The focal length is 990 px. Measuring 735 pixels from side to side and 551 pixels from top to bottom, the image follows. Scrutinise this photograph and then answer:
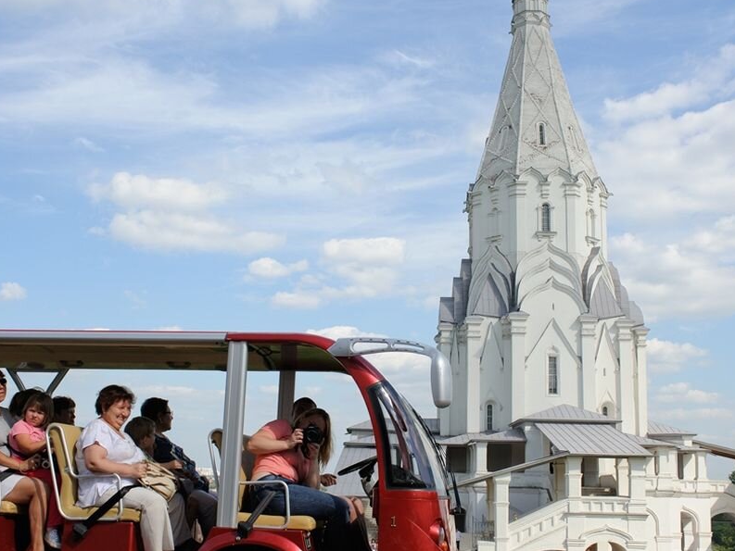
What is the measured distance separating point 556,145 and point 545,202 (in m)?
3.33

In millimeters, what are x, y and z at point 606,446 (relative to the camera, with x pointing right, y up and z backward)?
(10114, -7258, -42018)

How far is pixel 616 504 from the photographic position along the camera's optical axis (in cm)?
3968

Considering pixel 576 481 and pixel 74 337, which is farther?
pixel 576 481

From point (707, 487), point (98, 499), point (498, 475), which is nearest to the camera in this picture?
point (98, 499)

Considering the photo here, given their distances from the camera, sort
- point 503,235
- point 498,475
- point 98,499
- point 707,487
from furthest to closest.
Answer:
point 503,235
point 707,487
point 498,475
point 98,499

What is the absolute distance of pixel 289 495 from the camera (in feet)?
26.7

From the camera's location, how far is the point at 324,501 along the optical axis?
27.1 ft

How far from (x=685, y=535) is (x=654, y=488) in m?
3.71

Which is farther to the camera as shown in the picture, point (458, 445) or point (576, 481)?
point (458, 445)

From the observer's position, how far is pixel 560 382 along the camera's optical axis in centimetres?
5257

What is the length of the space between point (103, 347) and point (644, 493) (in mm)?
35523

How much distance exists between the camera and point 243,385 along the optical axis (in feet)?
27.3

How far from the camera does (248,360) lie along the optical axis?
920 centimetres

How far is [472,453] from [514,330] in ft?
23.9

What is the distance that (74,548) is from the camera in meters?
8.30

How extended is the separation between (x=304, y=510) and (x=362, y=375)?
1.22m

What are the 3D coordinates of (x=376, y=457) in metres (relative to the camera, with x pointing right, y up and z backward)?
(0.08, -1.55, -8.44)

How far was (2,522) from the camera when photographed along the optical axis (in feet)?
27.9

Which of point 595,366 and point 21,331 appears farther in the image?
point 595,366

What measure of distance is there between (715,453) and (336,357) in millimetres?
44847

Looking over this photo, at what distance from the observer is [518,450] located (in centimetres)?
5137

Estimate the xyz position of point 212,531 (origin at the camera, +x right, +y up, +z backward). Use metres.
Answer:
(-1.26, -2.09, -8.03)
